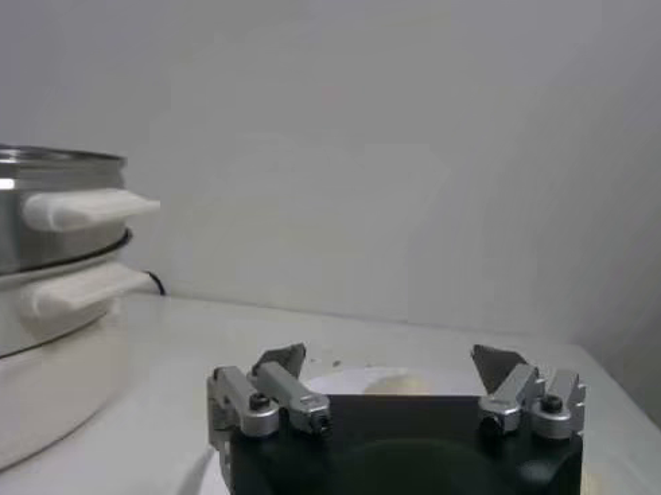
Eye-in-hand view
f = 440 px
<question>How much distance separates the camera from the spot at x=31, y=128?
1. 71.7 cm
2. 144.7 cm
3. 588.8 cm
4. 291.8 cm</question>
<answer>1</answer>
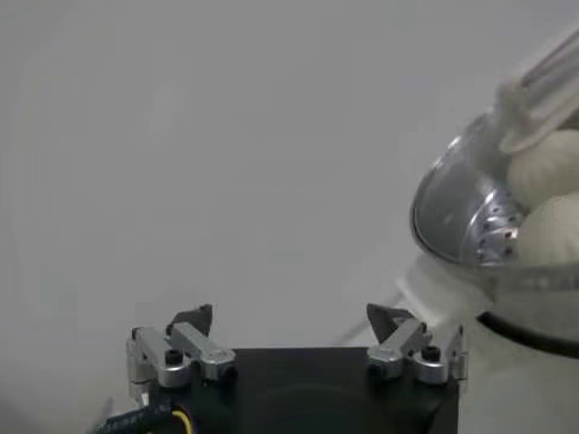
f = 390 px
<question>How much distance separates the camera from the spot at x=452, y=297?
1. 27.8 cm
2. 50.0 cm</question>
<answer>1</answer>
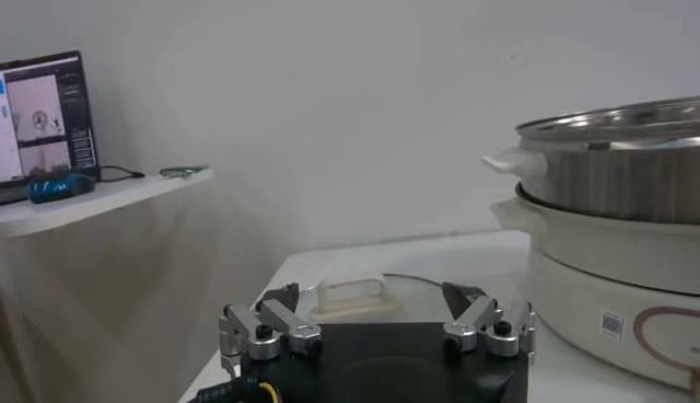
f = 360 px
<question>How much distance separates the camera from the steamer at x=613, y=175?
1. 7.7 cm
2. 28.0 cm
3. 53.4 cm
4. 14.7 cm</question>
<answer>2</answer>
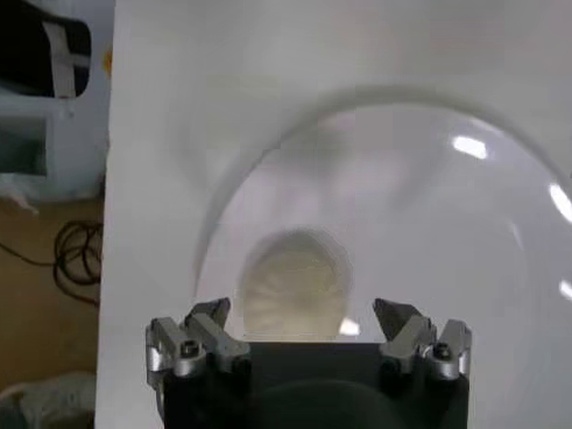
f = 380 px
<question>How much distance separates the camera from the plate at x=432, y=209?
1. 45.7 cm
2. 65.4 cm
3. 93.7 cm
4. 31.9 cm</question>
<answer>4</answer>
